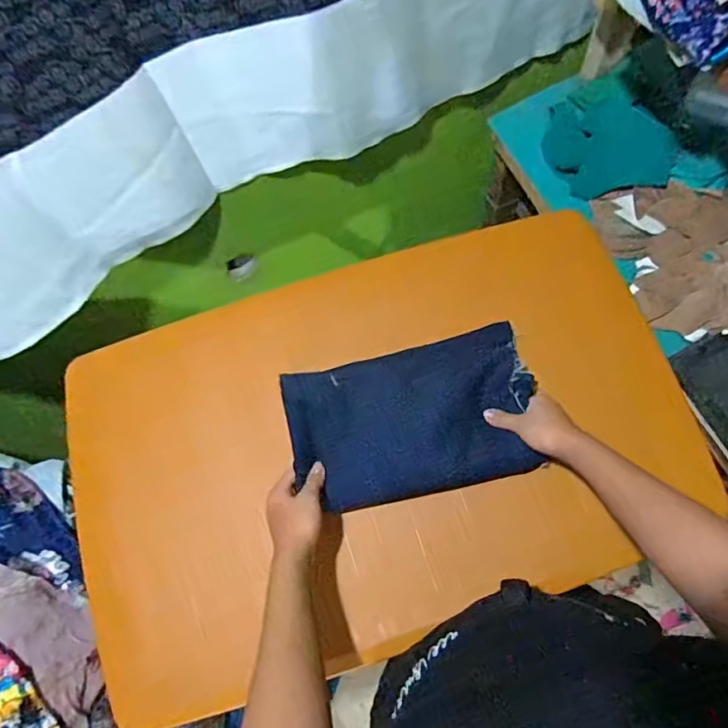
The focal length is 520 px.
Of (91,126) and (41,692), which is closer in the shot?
(41,692)

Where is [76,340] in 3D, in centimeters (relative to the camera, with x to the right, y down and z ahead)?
(-52.7, -3.0, 105.0)

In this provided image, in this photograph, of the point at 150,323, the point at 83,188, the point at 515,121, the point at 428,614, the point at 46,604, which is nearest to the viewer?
the point at 428,614

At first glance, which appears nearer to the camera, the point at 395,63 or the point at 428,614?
the point at 428,614

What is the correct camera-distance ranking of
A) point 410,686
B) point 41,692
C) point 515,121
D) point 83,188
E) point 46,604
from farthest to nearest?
point 515,121 → point 83,188 → point 46,604 → point 41,692 → point 410,686

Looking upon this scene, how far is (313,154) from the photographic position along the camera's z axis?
0.909m

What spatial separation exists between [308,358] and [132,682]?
1.533 feet

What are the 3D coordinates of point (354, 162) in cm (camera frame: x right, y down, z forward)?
(-0.6, -40.6, 114.9)

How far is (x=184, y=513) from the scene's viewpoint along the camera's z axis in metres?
0.700

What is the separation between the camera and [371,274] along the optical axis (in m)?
0.829

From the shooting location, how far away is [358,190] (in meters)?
1.186

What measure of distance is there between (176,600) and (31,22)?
2.114 feet

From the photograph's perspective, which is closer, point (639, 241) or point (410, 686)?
point (410, 686)

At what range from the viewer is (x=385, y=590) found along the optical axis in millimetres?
567

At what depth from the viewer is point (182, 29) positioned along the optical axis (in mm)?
692

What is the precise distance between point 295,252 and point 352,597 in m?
0.855

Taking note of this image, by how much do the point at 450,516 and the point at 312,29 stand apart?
650 mm

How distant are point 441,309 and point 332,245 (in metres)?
0.513

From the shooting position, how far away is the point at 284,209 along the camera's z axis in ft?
3.852

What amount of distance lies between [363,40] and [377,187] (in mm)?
404

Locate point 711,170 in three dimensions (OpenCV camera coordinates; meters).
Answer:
(0.583, -0.315, 0.844)

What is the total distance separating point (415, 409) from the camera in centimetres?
61.3

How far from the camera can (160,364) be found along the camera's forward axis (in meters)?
0.723
